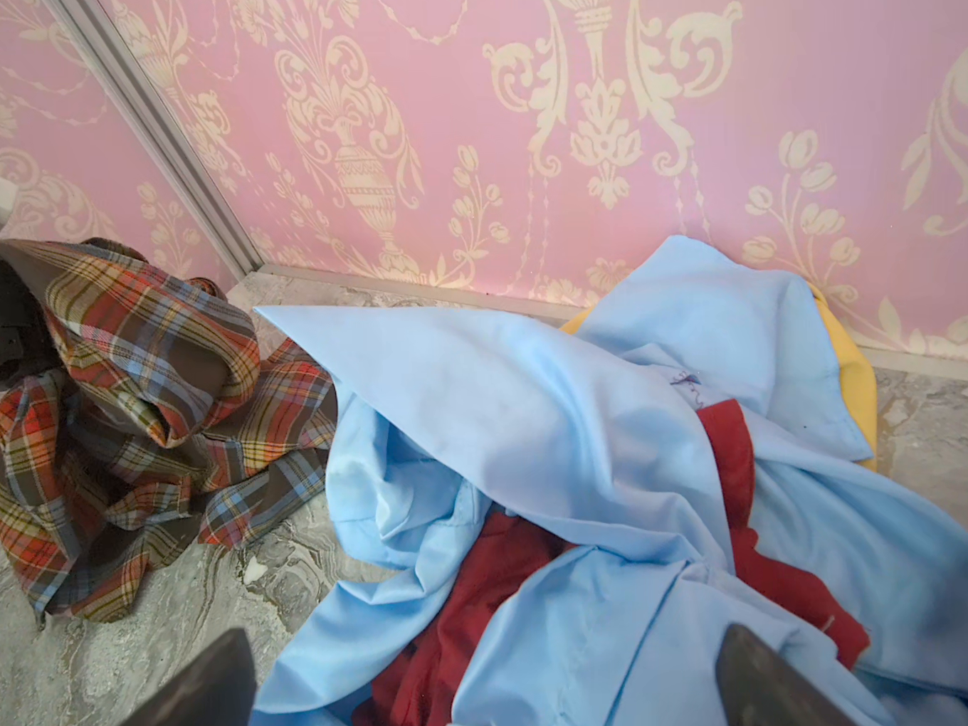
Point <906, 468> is zero centimetres above the work surface.
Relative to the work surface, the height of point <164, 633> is zero centimetres.
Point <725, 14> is twenty-two centimetres above the work surface.
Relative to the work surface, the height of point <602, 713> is eleven centimetres.
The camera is thirty-one centimetres above the work surface.
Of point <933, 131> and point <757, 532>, point <933, 131> is higher.
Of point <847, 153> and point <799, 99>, point <799, 99> is higher.
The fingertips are twenty-one centimetres off the work surface.
